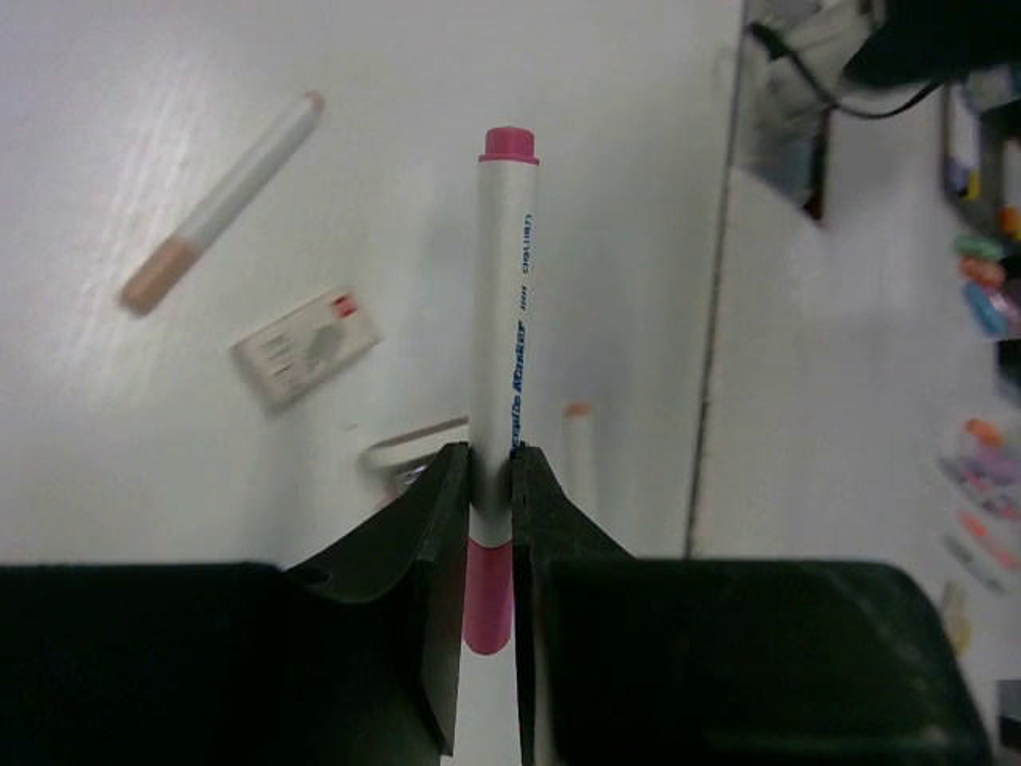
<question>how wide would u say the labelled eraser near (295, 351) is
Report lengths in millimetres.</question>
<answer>30 millimetres</answer>
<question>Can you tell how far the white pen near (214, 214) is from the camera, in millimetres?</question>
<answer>255 millimetres</answer>
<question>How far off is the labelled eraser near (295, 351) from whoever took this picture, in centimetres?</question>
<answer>25.9 centimetres</answer>
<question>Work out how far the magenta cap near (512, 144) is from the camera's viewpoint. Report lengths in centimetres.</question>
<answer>12.7 centimetres</answer>
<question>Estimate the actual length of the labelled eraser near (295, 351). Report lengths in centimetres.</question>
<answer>5.6 centimetres</answer>
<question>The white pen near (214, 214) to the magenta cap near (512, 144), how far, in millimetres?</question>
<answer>179 millimetres</answer>
